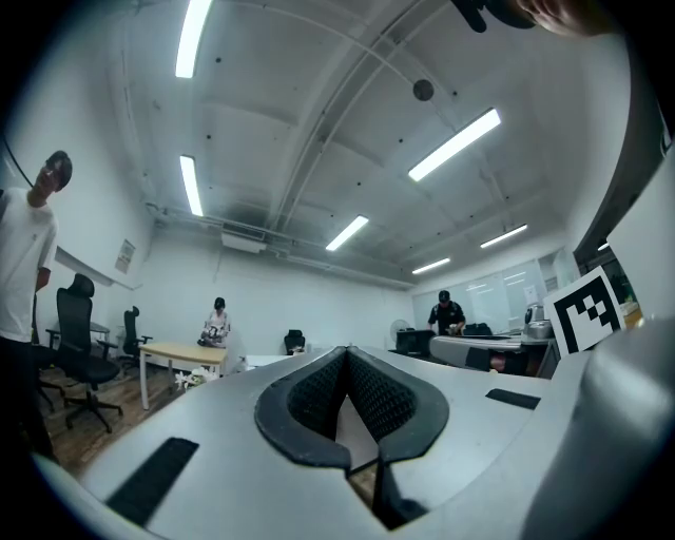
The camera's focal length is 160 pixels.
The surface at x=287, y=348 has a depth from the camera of 3.12 m.
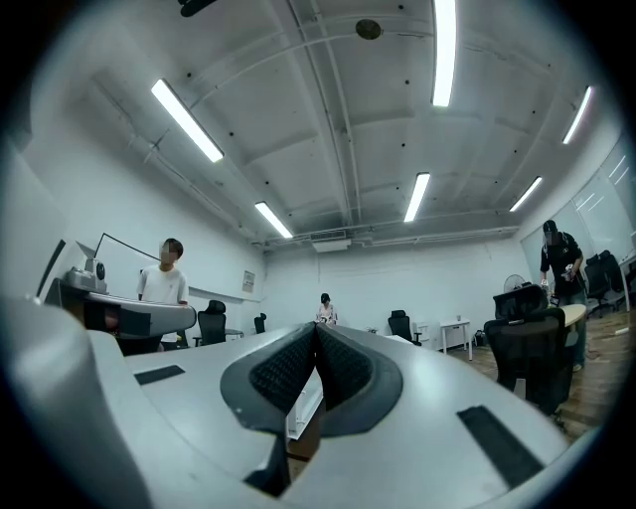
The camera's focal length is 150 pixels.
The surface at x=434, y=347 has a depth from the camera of 2.64 m.
